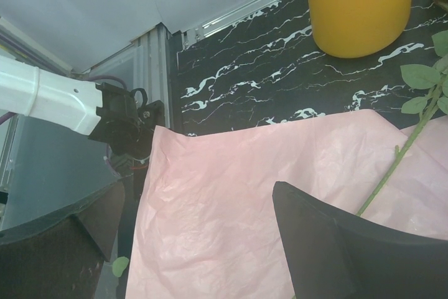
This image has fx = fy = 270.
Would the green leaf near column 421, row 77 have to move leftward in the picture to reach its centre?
yes
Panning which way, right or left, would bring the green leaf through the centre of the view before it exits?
right
